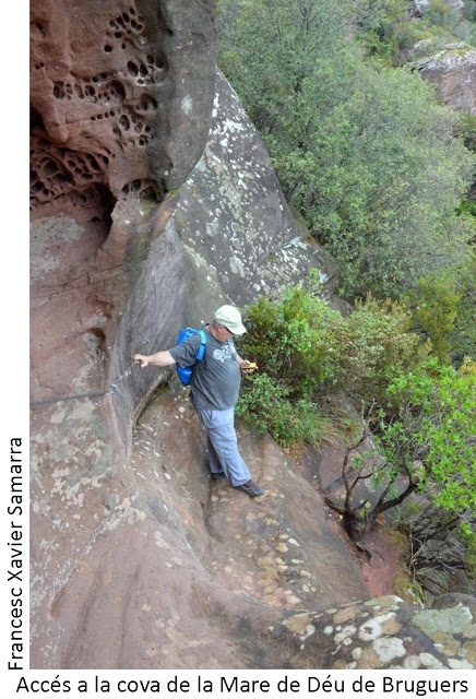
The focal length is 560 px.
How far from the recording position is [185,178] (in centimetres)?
445

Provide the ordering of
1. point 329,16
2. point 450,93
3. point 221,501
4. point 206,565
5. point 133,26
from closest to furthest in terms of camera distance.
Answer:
point 133,26
point 206,565
point 221,501
point 329,16
point 450,93

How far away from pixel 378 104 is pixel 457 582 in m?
9.37

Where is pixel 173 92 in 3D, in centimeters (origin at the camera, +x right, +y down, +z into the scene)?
(-46, -182, 398)

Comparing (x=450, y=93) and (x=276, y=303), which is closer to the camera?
(x=276, y=303)

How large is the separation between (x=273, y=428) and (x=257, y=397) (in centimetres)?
50

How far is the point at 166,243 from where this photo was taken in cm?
577

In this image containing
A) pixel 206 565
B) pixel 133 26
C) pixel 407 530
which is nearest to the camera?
pixel 133 26

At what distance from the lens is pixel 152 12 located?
144 inches

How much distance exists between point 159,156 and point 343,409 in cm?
505

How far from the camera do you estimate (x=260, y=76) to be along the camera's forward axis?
37.2ft

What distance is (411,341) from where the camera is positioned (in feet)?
26.3

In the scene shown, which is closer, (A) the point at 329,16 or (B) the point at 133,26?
(B) the point at 133,26

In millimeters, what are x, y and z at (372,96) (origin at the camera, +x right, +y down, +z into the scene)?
(2818, -5281, 11766)

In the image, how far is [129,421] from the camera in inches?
197

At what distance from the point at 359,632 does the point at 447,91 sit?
85.3ft

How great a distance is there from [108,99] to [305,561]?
4.25m

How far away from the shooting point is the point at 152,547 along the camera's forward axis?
13.0 ft

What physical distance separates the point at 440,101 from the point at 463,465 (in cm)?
2286

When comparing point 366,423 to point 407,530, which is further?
point 407,530

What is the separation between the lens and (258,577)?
5016 millimetres

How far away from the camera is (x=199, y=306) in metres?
6.77

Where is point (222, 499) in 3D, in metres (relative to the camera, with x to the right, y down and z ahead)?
(-0.16, 1.54, 5.76)
